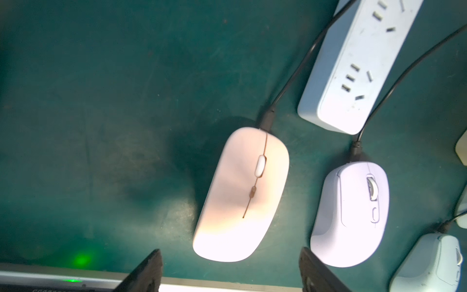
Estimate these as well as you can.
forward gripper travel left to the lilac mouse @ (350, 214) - 0.043 m.
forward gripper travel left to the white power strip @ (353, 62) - 0.059 m.
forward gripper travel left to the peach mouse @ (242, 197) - 0.033 m.
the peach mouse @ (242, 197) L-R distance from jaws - Right by 0.009 m.
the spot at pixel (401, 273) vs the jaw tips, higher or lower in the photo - Lower.
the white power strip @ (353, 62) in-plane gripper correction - Right by 0.080 m; up by 0.092 m.
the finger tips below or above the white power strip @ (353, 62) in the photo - Below.
